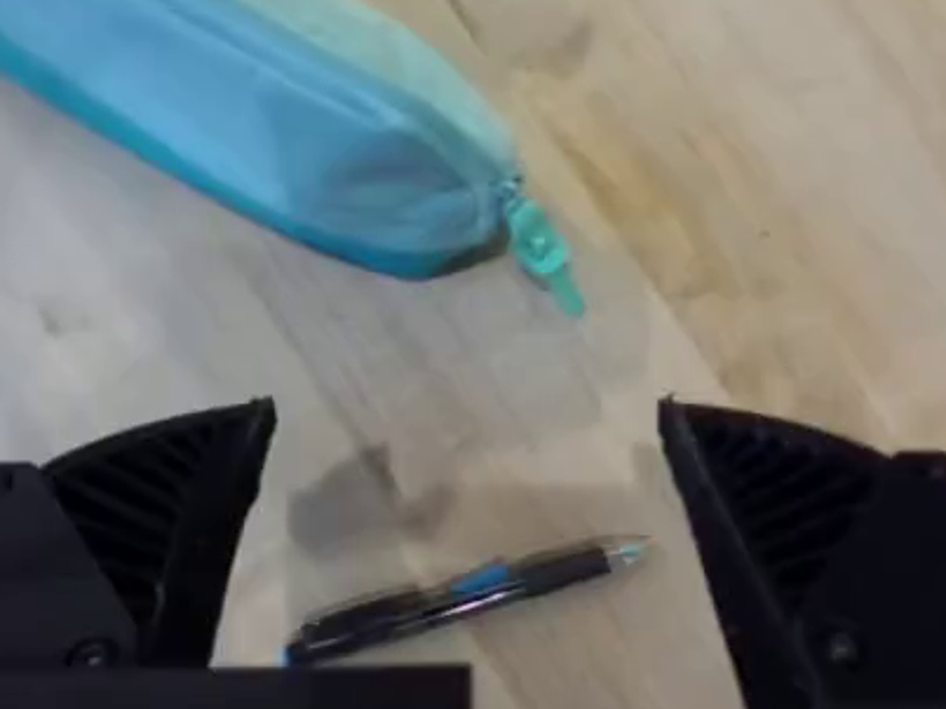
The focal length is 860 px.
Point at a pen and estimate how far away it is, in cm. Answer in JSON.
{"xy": [390, 616], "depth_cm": 32.7}
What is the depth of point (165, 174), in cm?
35.1
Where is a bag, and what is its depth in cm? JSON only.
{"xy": [271, 90], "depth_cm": 26.4}
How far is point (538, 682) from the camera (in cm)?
33.2
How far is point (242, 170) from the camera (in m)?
0.31
